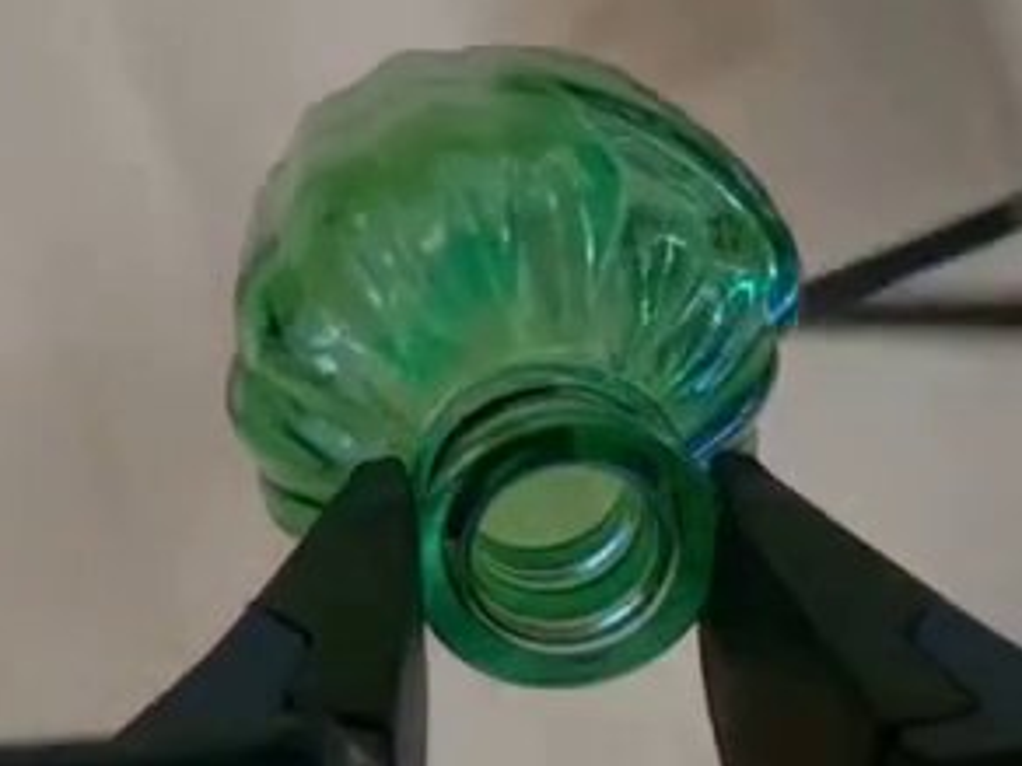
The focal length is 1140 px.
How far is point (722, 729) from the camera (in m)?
0.089
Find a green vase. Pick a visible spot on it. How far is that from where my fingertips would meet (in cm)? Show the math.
Where the fingertips would meet: pixel (541, 533), depth ≈ 10.9 cm
Green vase: pixel (516, 299), depth ≈ 10.7 cm
Forward = object depth - fingertip depth = 10.7 - 10.9 = -0.2 cm
Right of the fingertips ≈ -0.3 cm
Down from the fingertips ≈ -2.2 cm
Total distance = √(forward² + right² + down²) = √((-0.2)² + (-0.3)² + (-2.2)²) = 2.2 cm
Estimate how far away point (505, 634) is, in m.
0.095
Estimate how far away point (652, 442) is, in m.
0.096
